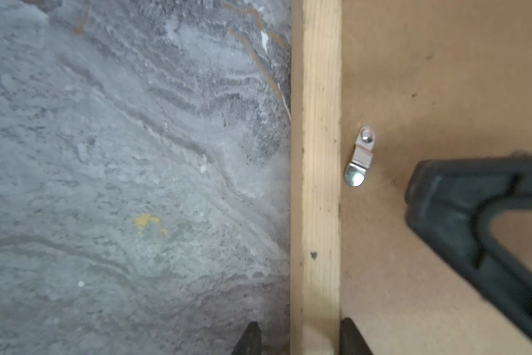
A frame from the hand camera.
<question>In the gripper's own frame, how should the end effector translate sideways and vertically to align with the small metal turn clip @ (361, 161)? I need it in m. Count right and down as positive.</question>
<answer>0.025, -0.055</answer>
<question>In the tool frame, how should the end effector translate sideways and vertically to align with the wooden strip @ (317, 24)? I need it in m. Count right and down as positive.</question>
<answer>0.007, -0.099</answer>
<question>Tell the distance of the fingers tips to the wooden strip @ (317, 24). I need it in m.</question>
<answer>0.106</answer>
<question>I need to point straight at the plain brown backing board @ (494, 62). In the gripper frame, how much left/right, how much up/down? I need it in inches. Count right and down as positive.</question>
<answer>3.5, -3.5</answer>
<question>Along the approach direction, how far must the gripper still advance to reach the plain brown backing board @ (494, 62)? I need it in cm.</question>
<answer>6.1</answer>
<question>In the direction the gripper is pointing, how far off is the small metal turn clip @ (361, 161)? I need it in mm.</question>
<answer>30</answer>
